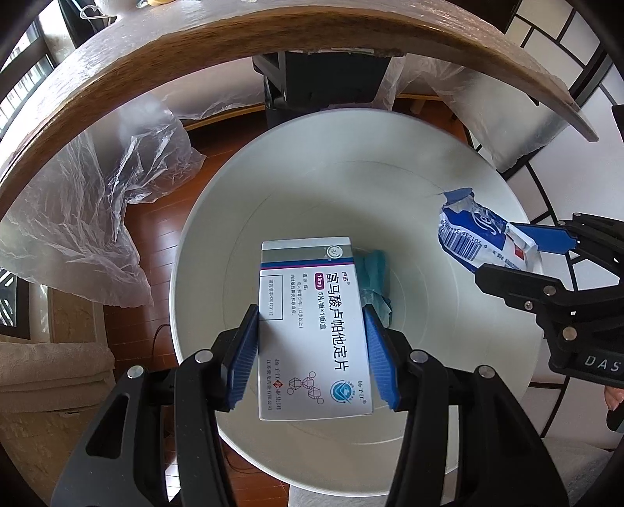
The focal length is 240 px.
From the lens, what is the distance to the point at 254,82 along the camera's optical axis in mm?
518

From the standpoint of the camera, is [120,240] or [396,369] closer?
[396,369]

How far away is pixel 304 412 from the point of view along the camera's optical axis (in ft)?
0.292

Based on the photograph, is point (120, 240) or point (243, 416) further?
point (120, 240)

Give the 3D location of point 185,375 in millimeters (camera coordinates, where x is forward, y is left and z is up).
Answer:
(62, 40, -39)

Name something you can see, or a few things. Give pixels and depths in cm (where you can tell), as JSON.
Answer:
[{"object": "packet", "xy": [475, 233]}, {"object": "white medicine box", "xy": [312, 327], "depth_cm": 10.9}, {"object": "white round bin", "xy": [218, 203], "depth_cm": 15.2}, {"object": "teal crumpled scrap", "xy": [376, 284]}]

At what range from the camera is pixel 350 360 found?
0.100 m

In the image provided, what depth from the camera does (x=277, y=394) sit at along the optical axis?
0.092 meters

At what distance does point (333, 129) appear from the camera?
0.159 metres

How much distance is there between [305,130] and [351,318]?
0.422 ft

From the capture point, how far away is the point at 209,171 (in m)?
0.954

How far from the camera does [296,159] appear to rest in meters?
0.172

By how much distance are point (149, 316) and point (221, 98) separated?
2.712ft

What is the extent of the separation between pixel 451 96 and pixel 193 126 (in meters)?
0.921

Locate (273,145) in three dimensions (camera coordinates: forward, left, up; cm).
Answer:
(15.4, 2.5, 7.7)

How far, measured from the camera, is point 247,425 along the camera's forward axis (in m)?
0.121

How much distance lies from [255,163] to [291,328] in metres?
0.113

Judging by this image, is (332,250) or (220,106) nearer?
(332,250)
